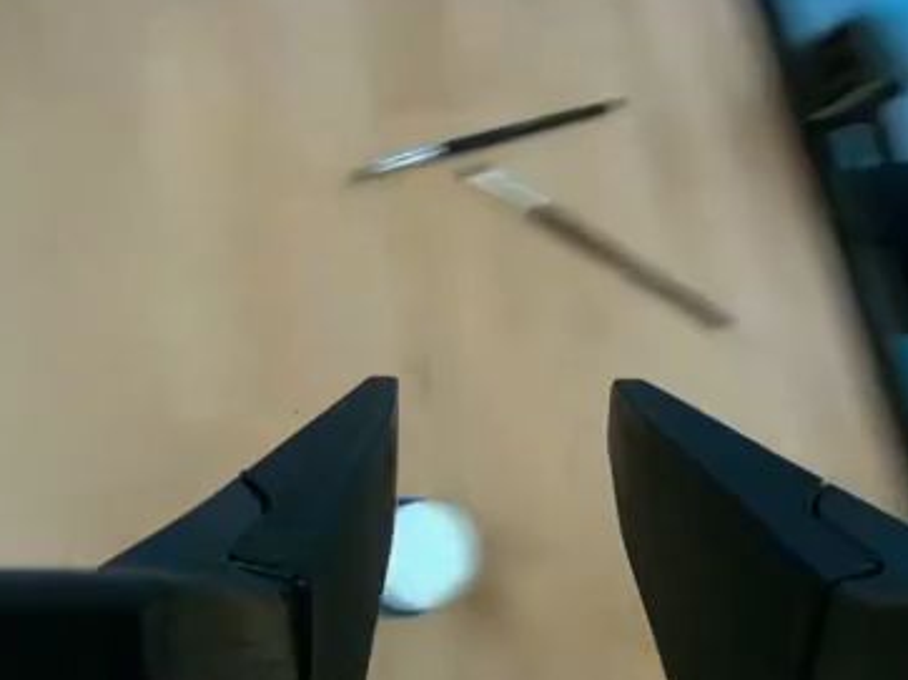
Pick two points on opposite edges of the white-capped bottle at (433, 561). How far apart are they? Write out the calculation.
True span ≈ 2.8 cm
Endpoints: (425, 612), (444, 503)
Apparent span = √((444 - 425)² + (612 - 503)²) = 111 px
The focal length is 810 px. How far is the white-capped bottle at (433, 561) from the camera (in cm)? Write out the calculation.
Distance = focal length · true span / apparent span = 810 · 2.8 / 111 = 20.4 cm
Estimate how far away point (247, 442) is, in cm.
30.6
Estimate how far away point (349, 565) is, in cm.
7.3
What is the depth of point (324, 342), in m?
0.329
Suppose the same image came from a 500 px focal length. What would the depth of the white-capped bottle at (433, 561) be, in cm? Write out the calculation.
Distance = focal length · true span / apparent span = 500 · 2.8 / 111 = 12.6 cm
